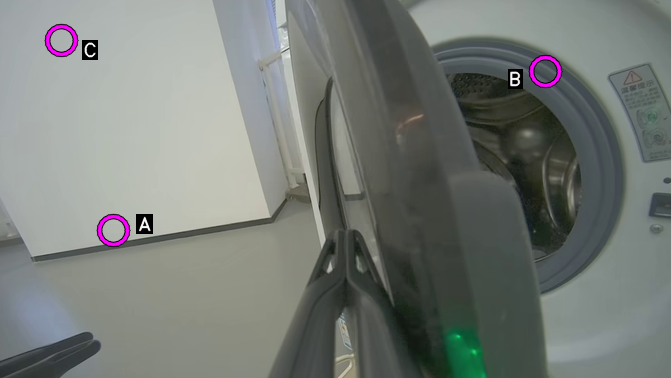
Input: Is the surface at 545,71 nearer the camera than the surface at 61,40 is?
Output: Yes
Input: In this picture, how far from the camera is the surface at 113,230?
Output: 1.69 m
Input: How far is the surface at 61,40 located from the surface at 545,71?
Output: 2.14 m
